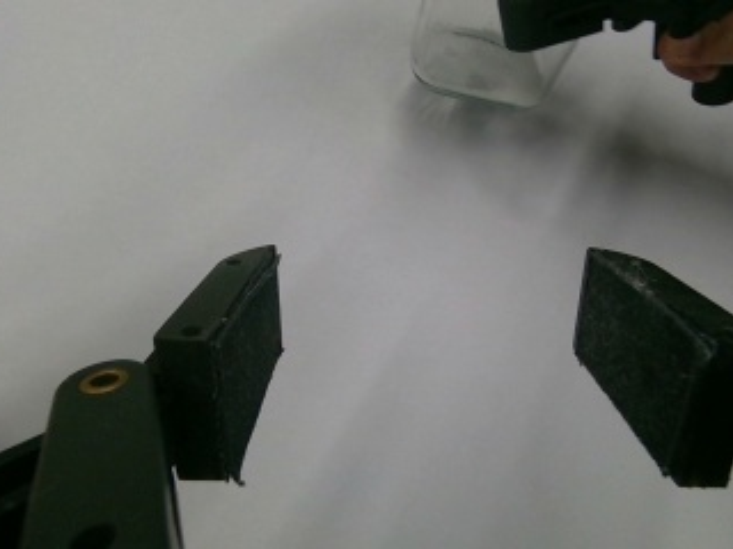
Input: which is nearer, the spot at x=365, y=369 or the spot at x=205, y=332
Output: The spot at x=205, y=332.
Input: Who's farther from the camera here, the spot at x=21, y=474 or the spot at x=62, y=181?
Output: The spot at x=62, y=181.
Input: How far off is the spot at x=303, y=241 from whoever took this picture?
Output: Around 9.1 inches.
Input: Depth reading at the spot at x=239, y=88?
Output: Around 10.8 inches.
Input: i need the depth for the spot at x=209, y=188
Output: Around 9.4 inches.
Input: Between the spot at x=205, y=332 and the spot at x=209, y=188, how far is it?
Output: Around 7.0 inches.
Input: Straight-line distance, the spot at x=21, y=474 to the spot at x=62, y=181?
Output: Around 7.9 inches.
